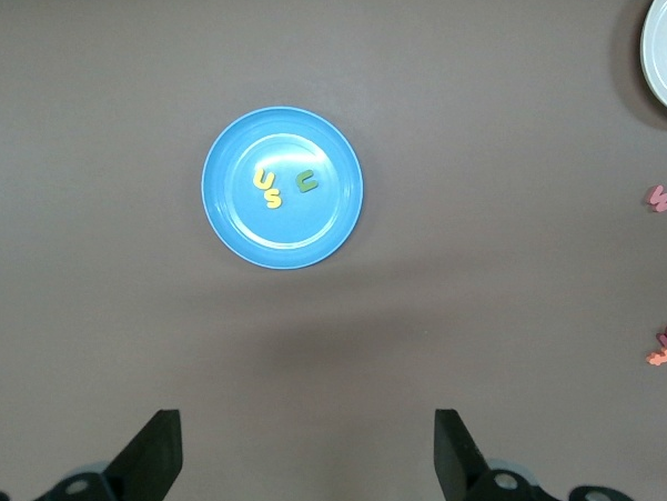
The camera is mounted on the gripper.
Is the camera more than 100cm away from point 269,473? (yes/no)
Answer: No.
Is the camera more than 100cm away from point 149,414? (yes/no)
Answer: No.
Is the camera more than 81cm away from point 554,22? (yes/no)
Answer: No.
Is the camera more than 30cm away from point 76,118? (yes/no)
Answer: Yes.
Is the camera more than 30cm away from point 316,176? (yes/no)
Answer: Yes.
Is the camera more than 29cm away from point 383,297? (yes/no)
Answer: Yes.
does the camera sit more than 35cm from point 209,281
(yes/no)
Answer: Yes.
